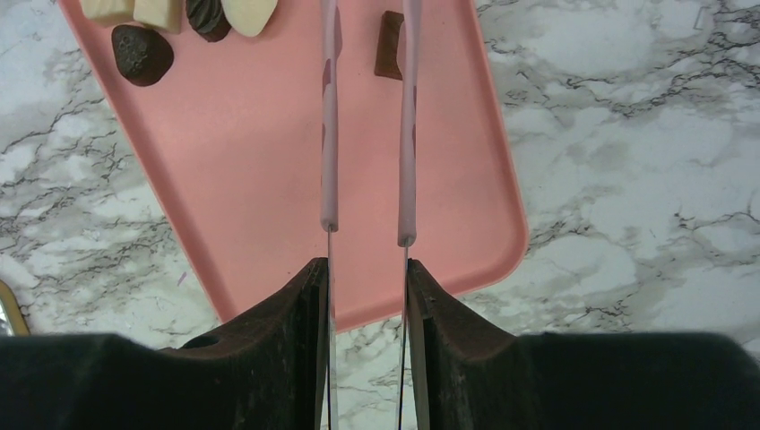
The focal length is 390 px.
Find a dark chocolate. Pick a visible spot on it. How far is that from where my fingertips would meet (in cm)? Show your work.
Where the fingertips would meet: pixel (368, 266), depth ≈ 14.9 cm
Dark chocolate: pixel (143, 53), depth ≈ 21.8 cm
Ahead = object depth - fingertip depth = 21.8 - 14.9 = 6.9 cm
Right of the fingertips ≈ -13.0 cm
Down from the fingertips ≈ -11.2 cm
Total distance = sqrt(ahead^2 + right^2 + down^2) = sqrt(6.9^2 + (-13.0)^2 + (-11.2)^2) = 18.5 cm
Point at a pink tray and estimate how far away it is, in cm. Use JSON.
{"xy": [222, 124], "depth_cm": 24.4}
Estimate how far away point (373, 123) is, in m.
0.248
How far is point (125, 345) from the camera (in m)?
0.034
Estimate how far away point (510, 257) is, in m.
0.273
